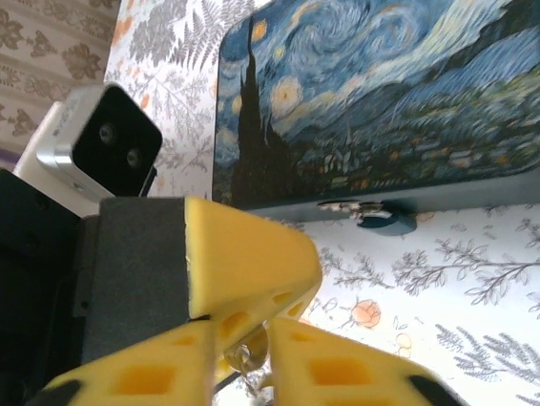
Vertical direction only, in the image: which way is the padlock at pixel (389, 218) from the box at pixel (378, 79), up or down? down
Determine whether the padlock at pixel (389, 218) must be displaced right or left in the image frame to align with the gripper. left
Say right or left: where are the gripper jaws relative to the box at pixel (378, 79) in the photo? left
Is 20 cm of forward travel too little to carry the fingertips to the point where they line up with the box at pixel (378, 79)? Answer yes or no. no
